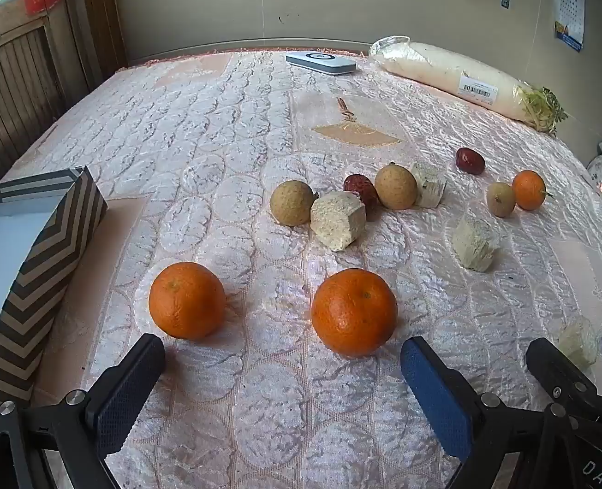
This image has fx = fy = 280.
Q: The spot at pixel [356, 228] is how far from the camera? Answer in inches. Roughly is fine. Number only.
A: 5
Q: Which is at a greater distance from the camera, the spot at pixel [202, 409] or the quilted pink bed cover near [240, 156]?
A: quilted pink bed cover near [240, 156]
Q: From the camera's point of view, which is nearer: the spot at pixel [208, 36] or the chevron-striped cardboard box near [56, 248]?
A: chevron-striped cardboard box near [56, 248]
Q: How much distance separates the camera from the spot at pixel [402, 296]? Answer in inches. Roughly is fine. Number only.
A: 5
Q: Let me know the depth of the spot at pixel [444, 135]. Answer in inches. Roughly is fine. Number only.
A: 10
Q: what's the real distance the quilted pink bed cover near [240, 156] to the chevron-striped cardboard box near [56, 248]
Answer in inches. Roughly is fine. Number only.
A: 5
